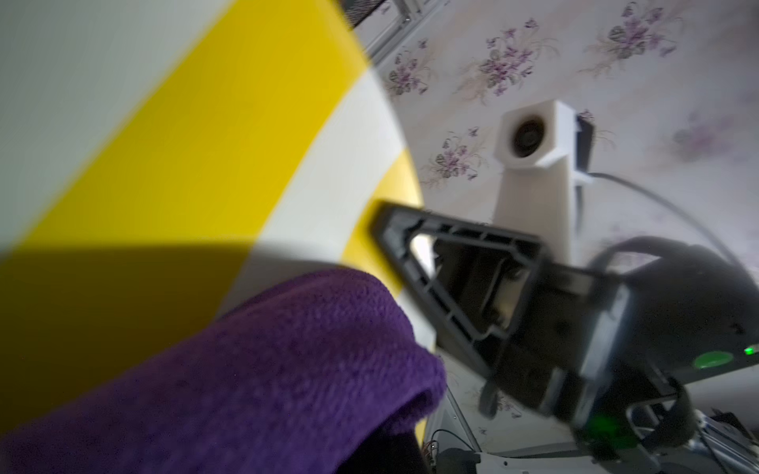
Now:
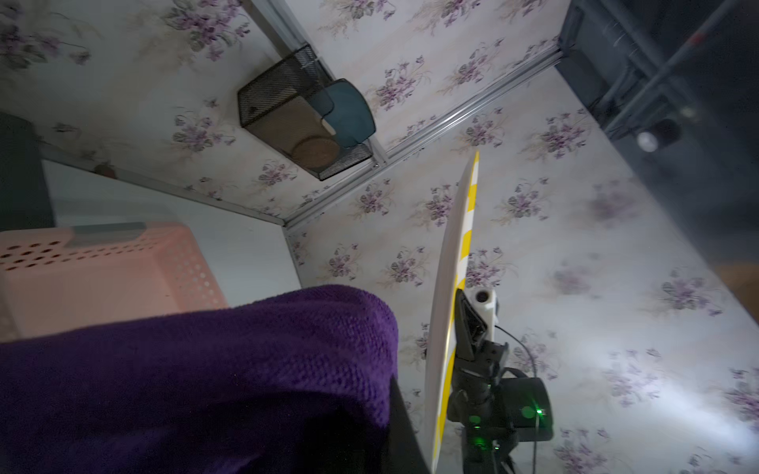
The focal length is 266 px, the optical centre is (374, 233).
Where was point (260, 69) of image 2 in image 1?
out of view
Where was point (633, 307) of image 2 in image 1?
out of view
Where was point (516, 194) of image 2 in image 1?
[624, 21]
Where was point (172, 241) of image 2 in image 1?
hidden
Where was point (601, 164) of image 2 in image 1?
out of view
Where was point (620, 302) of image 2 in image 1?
out of view
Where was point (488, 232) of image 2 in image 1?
[573, 90]
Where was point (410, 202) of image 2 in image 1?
[456, 68]
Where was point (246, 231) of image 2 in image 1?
hidden
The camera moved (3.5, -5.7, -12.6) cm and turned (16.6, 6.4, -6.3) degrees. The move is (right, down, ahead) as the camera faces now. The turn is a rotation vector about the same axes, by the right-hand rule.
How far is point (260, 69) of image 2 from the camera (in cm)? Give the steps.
Same point in image 1: out of view, so can't triangulate
Estimated depth ≈ 46.3 cm
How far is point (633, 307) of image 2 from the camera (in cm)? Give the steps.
Same point in image 1: out of view, so can't triangulate
Estimated depth ≈ 64.6 cm
